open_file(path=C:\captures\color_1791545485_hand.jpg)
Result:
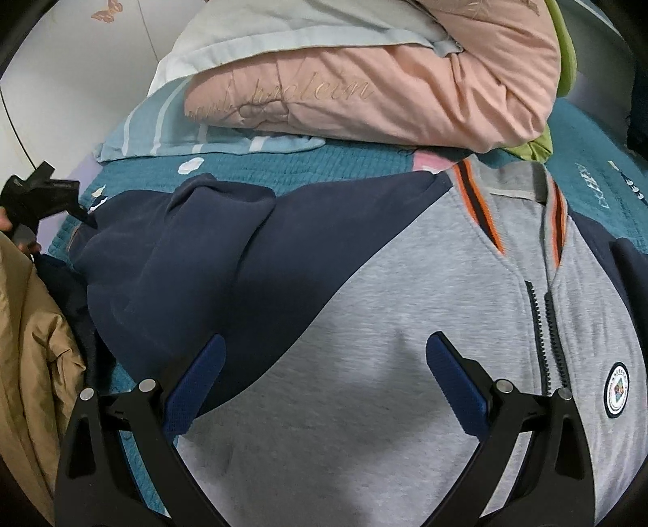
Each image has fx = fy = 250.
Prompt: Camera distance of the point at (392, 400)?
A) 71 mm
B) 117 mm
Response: B) 117 mm

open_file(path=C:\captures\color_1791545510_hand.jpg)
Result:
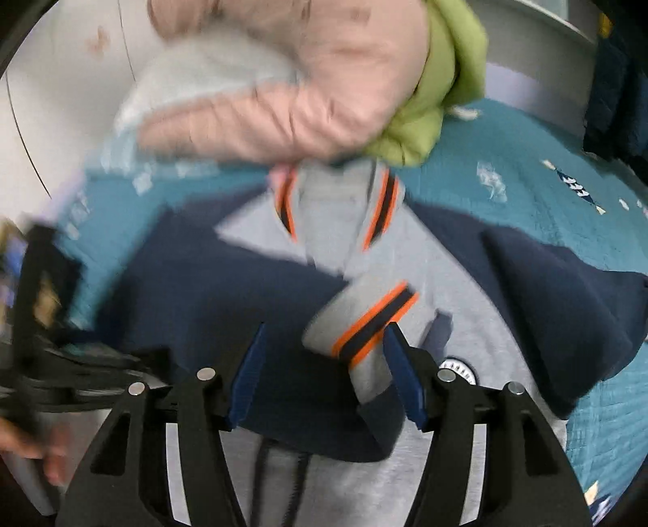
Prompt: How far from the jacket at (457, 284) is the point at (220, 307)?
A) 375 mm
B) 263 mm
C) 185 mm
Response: C) 185 mm

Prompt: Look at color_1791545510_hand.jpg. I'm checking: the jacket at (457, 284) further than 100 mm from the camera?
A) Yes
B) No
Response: A) Yes

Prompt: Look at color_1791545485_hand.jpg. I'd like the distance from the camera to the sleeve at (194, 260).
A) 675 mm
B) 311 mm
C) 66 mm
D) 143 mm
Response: D) 143 mm

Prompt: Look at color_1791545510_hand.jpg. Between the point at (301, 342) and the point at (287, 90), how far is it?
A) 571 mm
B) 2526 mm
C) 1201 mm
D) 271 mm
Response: D) 271 mm

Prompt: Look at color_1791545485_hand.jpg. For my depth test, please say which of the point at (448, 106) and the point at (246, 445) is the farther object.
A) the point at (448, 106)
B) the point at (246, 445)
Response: A) the point at (448, 106)

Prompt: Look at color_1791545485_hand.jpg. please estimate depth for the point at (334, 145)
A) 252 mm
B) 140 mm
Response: A) 252 mm

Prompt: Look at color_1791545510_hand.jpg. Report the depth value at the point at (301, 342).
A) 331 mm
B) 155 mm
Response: B) 155 mm

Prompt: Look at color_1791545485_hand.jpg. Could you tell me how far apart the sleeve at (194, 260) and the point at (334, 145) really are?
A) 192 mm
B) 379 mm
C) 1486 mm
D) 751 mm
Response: A) 192 mm

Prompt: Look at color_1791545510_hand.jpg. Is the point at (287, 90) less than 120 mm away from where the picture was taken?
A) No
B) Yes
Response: A) No

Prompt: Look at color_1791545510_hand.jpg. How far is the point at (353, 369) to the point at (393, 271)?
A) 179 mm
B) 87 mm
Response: B) 87 mm

